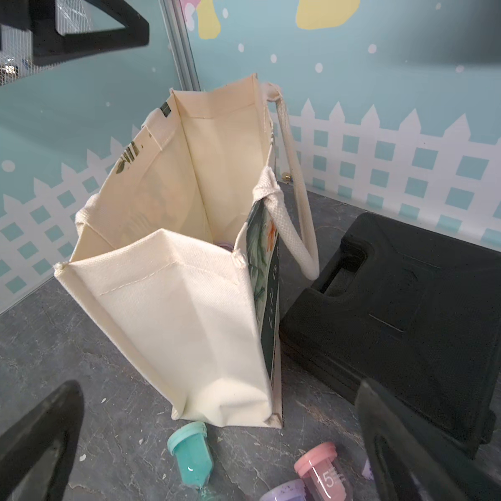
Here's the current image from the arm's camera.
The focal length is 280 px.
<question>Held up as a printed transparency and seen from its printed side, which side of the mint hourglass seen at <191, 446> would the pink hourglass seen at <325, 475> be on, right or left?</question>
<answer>right</answer>
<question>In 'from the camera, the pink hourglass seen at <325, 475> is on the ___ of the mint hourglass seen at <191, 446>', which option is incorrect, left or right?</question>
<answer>left</answer>
